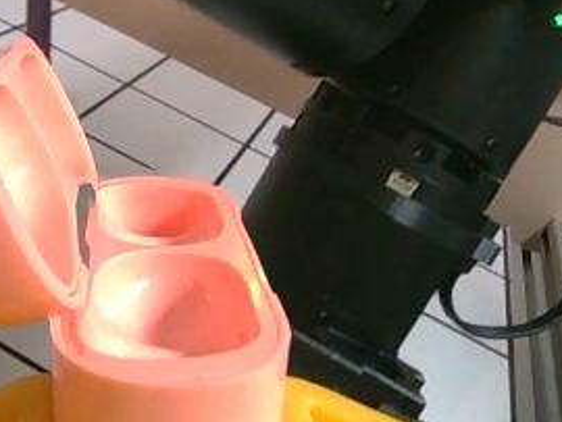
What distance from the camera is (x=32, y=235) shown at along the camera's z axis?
7.1cm

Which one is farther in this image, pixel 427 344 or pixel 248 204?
pixel 427 344

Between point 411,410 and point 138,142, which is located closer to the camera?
point 411,410

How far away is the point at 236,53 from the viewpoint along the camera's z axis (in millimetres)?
738

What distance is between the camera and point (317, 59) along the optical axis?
0.645 feet

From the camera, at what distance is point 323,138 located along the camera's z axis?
0.728 ft

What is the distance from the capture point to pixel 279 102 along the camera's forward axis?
74.6 cm

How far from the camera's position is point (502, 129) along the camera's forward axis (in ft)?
0.710

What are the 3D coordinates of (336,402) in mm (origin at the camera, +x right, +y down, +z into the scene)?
(5, 19, 85)

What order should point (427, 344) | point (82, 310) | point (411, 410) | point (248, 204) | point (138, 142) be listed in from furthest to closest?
point (138, 142) > point (427, 344) > point (248, 204) > point (411, 410) > point (82, 310)

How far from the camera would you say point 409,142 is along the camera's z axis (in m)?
0.215

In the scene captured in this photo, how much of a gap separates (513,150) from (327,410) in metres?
0.153

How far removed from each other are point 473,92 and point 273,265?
6.6cm

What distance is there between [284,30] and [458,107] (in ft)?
0.168

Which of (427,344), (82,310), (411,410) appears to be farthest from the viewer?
(427,344)

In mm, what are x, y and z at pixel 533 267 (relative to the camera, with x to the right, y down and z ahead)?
(193, 41, 687)

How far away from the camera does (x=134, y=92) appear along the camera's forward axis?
1.971 feet

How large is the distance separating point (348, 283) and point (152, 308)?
0.142m

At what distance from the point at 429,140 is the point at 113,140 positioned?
0.344 metres

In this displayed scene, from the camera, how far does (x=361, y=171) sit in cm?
21.6

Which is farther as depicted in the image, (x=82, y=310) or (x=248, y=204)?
(x=248, y=204)

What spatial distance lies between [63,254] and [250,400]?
21mm

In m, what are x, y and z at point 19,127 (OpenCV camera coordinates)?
(-0.025, -0.008, 0.076)
